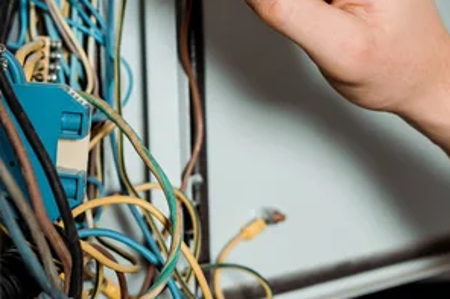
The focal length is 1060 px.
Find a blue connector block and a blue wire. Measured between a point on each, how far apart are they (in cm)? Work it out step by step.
Blue connector block: pixel (50, 129), depth ≈ 69.4 cm
Blue wire: pixel (32, 261), depth ≈ 59.6 cm
Offset across the image ≈ 6.7 cm
Depth offset = 69.4 - 59.6 = 9.8 cm
Distance = √(offset across the image² + depth offset²) = √(6.7² + 9.8²) = 11.9 cm
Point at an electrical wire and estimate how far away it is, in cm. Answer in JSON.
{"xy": [52, 182], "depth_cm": 63.7}
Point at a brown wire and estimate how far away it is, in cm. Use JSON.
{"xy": [32, 185], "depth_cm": 57.7}
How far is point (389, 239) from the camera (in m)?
0.969
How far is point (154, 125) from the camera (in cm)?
85.2
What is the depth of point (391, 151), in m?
0.967
